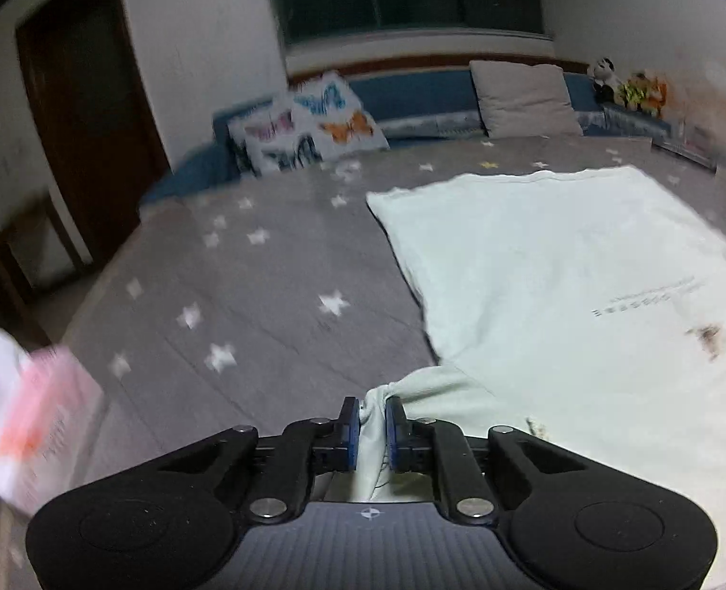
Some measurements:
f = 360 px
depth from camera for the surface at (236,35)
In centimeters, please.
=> 142.4 centimeters
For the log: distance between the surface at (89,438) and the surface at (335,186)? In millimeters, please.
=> 386 millimeters
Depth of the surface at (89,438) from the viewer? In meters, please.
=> 0.186 meters
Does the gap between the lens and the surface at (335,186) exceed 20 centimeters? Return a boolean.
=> True
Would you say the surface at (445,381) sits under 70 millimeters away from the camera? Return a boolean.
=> False
